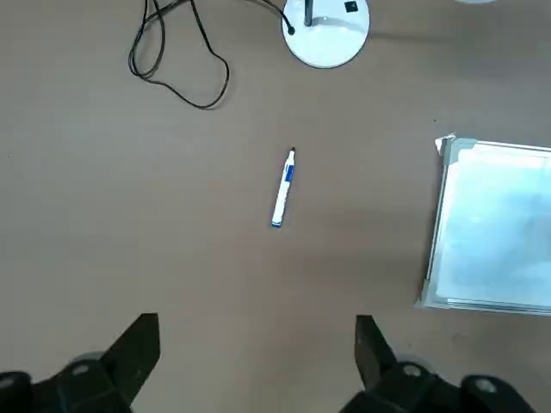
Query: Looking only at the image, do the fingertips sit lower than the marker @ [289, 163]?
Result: Yes.
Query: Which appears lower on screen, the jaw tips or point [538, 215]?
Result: The jaw tips.
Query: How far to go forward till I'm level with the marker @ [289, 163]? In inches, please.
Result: ~16 in.
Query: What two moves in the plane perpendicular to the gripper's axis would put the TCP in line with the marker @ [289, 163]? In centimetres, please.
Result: Right 2 cm, up 8 cm.
